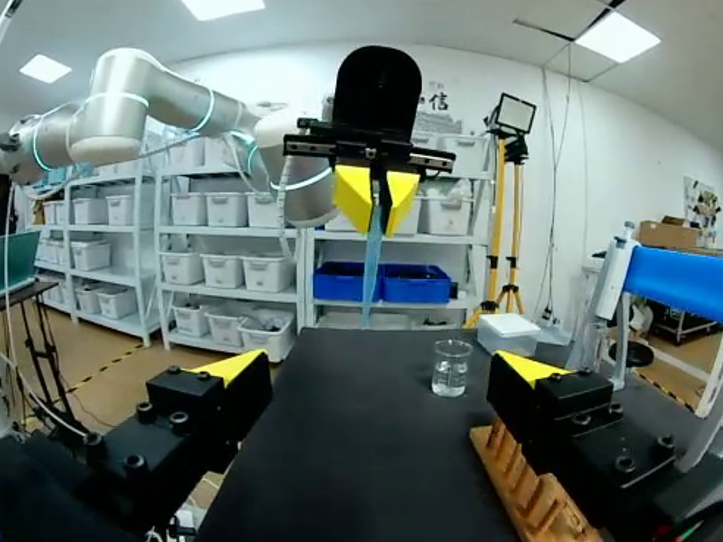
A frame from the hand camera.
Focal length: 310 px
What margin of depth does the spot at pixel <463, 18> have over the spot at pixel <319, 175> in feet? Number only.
4.1

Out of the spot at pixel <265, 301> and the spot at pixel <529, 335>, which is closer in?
spot at pixel <529, 335>

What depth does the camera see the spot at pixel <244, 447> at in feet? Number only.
1.1

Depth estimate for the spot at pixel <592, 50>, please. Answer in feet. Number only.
5.1

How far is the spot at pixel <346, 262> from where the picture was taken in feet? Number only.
8.0

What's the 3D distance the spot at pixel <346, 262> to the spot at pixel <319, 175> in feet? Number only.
6.7

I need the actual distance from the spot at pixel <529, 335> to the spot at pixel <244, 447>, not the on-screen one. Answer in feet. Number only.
1.9

